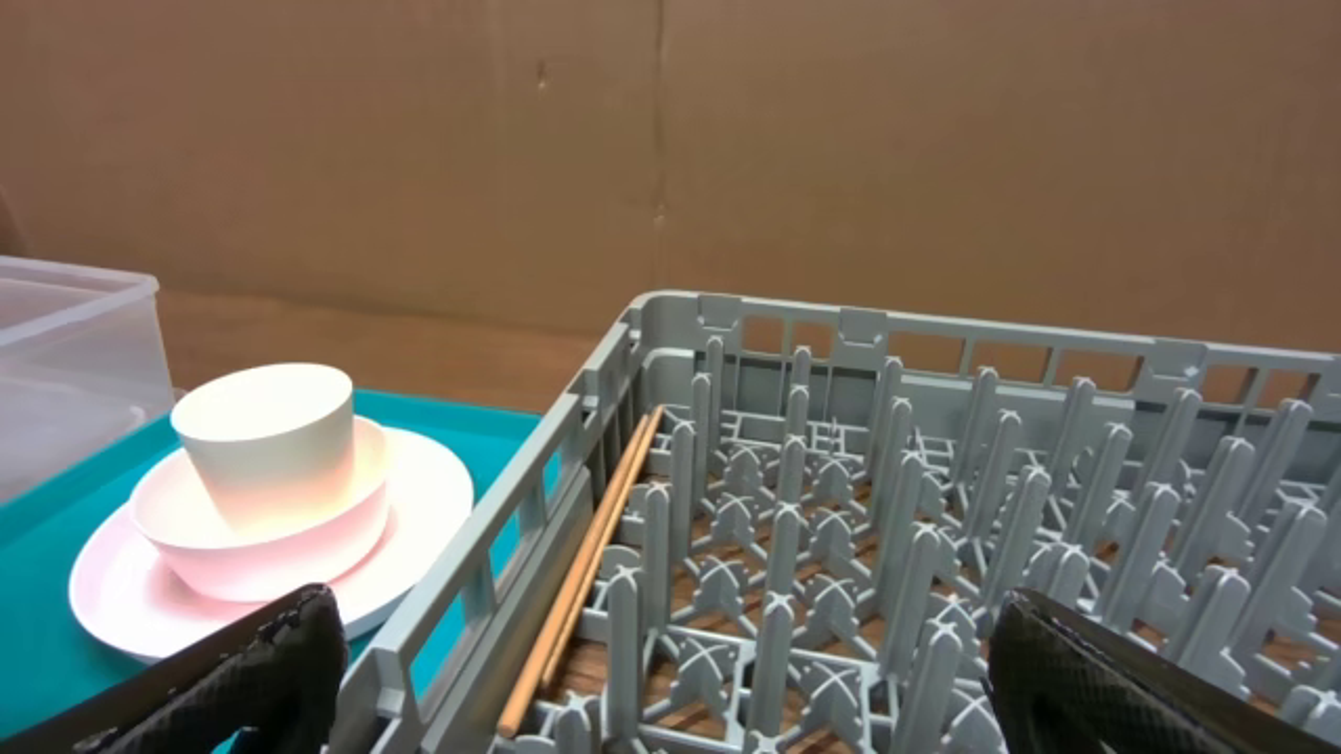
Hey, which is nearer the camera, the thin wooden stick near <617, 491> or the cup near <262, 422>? From the camera's viewpoint, the closer of the thin wooden stick near <617, 491> and the cup near <262, 422> is the cup.
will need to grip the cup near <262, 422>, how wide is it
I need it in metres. Side to side, the width of the cup near <262, 422> is about 0.071 metres.
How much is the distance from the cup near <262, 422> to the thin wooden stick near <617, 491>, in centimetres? Taking depth into account, the cup near <262, 422> and the thin wooden stick near <617, 491> are 17.5 centimetres apart.
